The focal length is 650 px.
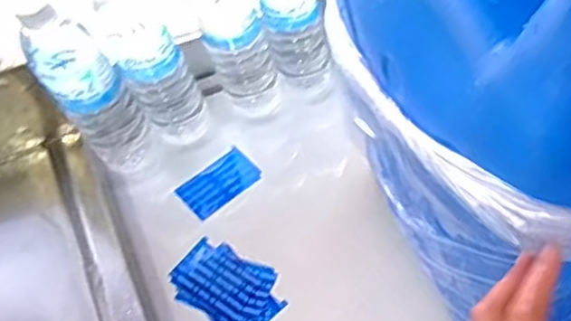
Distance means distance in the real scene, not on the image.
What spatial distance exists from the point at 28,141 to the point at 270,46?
0.259 meters

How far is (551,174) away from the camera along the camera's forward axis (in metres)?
0.278

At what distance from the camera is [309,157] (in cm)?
92.9

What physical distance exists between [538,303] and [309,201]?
0.609 meters

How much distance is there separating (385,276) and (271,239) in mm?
196

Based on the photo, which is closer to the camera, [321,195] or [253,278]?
[253,278]

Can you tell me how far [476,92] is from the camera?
31.0 cm

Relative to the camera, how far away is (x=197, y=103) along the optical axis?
755 millimetres

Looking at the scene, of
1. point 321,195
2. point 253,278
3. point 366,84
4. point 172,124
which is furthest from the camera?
point 321,195

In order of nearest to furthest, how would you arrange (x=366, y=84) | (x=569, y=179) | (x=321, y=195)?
(x=569, y=179) → (x=366, y=84) → (x=321, y=195)

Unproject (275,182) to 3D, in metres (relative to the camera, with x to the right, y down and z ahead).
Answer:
(-0.007, 0.031, 0.913)

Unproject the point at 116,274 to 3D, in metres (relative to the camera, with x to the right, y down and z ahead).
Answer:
(-0.147, 0.106, 0.627)

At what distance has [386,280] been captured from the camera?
0.725 m

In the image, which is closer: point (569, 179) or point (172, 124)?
point (569, 179)

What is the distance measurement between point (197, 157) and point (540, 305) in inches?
21.39

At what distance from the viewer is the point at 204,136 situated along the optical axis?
2.534 ft

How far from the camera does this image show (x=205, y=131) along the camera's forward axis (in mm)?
771

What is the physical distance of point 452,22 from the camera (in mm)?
328

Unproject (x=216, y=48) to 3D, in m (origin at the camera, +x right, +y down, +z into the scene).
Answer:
(-0.060, -0.107, 0.684)

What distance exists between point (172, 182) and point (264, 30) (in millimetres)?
204

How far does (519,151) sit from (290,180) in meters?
0.636

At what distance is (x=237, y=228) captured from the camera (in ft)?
2.927
